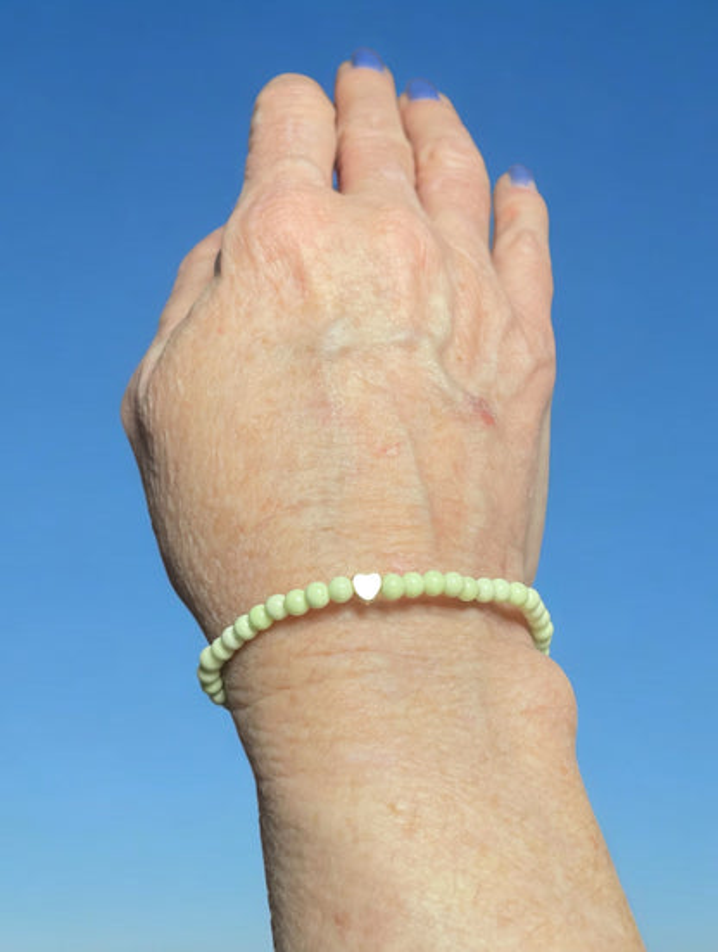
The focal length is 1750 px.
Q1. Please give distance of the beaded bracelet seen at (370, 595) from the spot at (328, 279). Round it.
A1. 7 centimetres

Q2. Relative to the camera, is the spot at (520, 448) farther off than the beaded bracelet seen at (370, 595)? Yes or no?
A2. yes

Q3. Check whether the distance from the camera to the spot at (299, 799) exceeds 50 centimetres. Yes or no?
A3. no

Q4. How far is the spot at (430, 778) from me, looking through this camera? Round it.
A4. 29 centimetres

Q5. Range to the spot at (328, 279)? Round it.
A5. 34 centimetres

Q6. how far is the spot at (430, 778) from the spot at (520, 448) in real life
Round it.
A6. 9 centimetres

